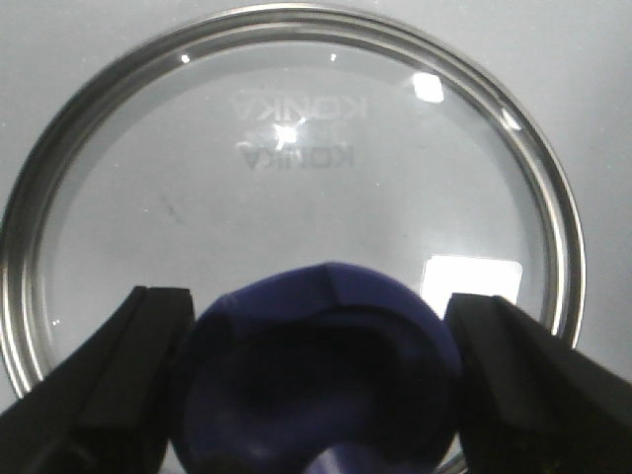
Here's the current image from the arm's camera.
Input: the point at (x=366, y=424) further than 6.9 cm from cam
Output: Yes.
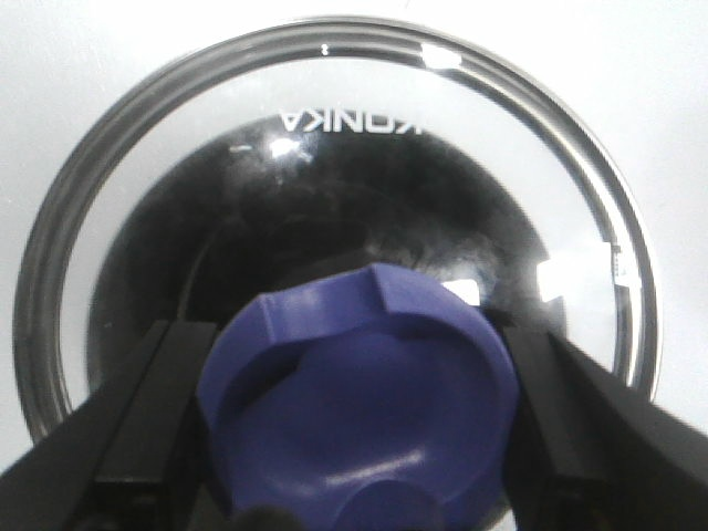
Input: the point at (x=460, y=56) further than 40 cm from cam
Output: No.
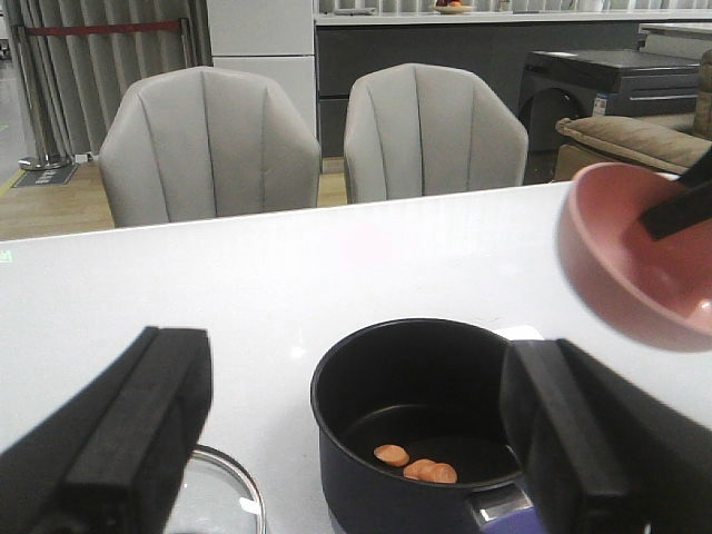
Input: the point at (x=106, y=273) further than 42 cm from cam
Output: Yes.
